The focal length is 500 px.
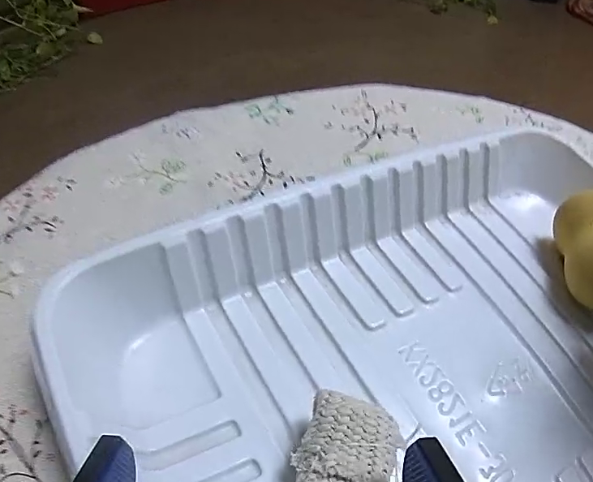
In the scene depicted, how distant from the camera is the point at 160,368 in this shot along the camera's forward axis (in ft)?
0.568

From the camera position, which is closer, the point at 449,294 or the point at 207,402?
the point at 207,402

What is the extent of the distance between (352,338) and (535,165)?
0.155 m

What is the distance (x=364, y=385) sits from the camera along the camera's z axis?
0.579 feet

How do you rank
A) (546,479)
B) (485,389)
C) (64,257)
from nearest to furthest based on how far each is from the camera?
(546,479) → (485,389) → (64,257)

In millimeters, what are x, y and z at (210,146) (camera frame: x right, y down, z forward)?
(-46, -52, 265)

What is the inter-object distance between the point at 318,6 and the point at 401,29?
0.297 meters

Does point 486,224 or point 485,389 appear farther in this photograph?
point 486,224

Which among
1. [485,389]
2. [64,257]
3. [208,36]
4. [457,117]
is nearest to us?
[485,389]

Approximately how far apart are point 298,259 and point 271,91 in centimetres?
105.8

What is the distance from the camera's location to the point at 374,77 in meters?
1.288

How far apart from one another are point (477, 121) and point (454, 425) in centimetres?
21.8

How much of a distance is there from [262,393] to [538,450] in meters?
0.108

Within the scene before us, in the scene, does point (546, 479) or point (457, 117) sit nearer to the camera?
point (546, 479)

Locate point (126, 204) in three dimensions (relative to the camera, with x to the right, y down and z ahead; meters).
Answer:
(-0.080, -0.019, 0.229)

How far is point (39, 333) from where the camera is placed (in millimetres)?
146

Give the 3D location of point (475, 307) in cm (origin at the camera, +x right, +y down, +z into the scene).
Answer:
(7.8, 2.7, 20.7)

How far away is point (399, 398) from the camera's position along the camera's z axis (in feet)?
0.572

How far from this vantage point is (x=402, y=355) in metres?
0.187

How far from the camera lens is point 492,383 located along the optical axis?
0.181 meters

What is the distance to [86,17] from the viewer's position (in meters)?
1.484

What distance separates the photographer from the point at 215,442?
0.514ft

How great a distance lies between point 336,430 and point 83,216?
0.508ft
